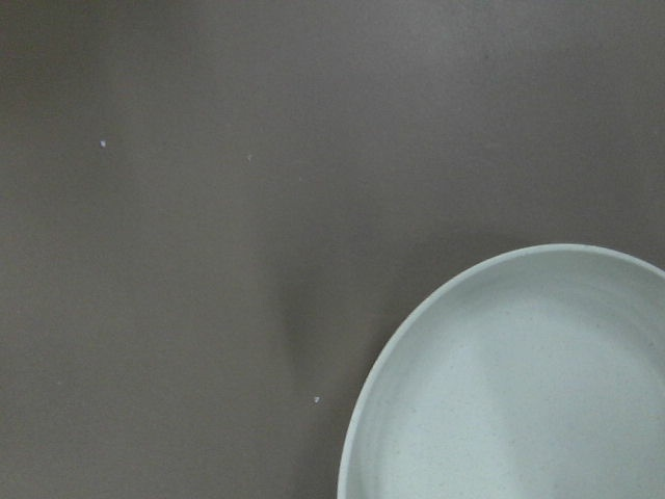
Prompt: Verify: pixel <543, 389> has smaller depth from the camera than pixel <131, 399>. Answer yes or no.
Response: No.

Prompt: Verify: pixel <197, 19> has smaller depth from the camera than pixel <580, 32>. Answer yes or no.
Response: Yes.

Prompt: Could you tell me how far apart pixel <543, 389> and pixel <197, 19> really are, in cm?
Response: Approximately 22.9 cm.

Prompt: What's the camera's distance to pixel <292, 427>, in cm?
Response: Approximately 20.2 cm.

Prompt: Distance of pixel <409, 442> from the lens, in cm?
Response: Approximately 20.8 cm.

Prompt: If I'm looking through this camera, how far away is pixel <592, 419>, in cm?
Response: Approximately 22.4 cm.

